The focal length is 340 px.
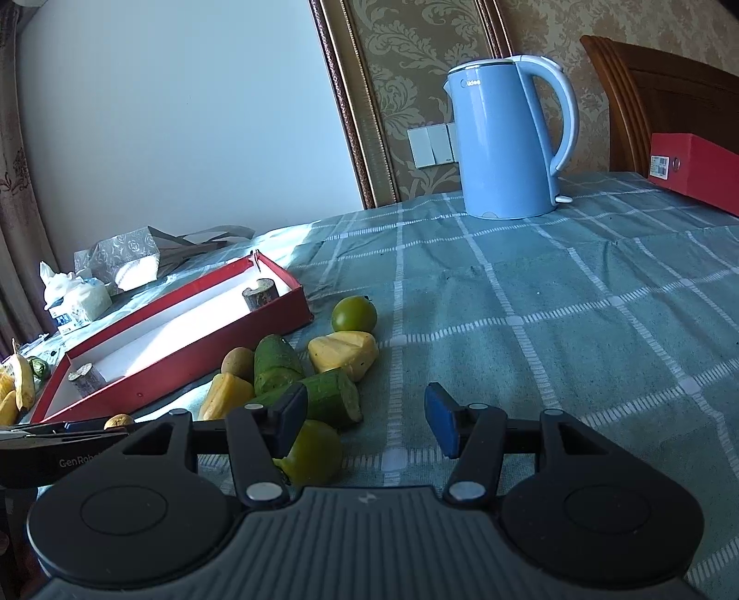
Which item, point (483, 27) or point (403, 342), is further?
point (483, 27)

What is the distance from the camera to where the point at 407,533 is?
0.153ft

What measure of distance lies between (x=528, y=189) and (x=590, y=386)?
340mm

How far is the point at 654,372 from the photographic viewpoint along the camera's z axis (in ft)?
0.49

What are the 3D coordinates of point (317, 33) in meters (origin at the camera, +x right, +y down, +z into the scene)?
(-0.107, -0.601, 0.575)

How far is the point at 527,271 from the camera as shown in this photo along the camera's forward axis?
295 mm

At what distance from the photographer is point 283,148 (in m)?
0.74

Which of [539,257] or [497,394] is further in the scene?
[539,257]

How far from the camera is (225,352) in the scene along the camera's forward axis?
0.27 m

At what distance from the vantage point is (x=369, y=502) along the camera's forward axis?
0.177 feet

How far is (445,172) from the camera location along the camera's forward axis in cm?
70.8

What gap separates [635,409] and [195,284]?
0.47 meters

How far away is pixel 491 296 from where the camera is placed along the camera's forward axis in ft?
0.90

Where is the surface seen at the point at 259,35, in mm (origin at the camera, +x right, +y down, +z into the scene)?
(-258, -658, 615)

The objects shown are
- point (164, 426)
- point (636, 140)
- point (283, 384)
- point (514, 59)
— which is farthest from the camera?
point (636, 140)

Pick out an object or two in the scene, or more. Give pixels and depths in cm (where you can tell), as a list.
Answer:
- red box (693, 171)
- green fruit (317, 450): 14.8 cm
- blue kettle (508, 139): 39.7 cm

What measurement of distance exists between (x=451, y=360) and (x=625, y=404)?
0.374 ft

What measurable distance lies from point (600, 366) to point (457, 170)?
63.3 cm
